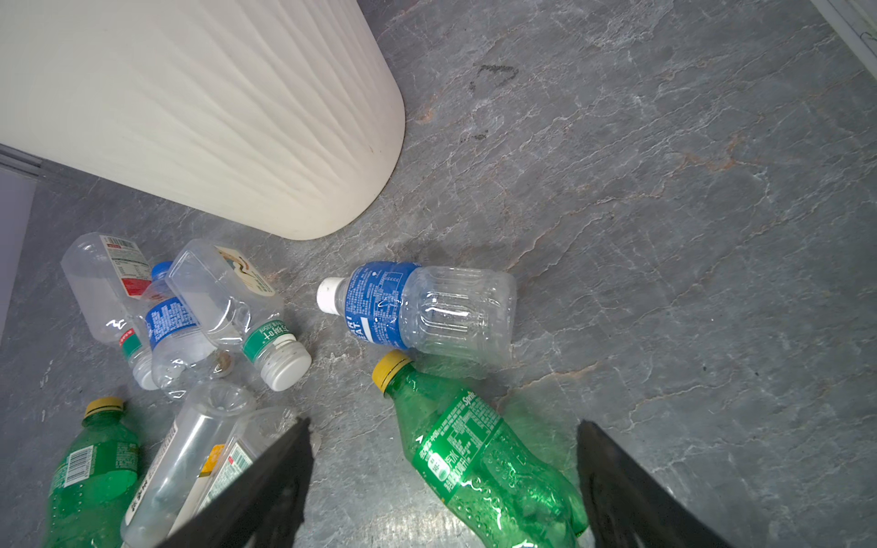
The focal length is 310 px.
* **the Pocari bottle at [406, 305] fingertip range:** 127 mm
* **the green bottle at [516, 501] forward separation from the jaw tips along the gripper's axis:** 40 mm
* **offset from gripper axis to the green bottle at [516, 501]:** right by 44 mm / down by 108 mm
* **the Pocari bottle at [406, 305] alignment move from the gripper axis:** left by 23 mm / down by 34 mm
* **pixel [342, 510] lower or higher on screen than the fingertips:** lower
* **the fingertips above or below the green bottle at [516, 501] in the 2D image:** above
